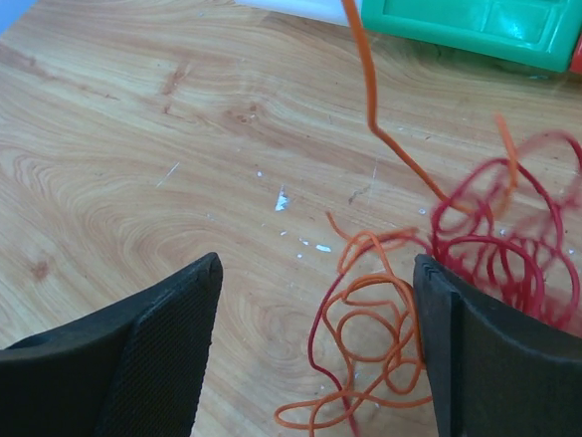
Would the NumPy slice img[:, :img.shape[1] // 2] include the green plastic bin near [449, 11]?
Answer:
no
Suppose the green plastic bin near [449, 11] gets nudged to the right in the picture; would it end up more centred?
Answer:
no
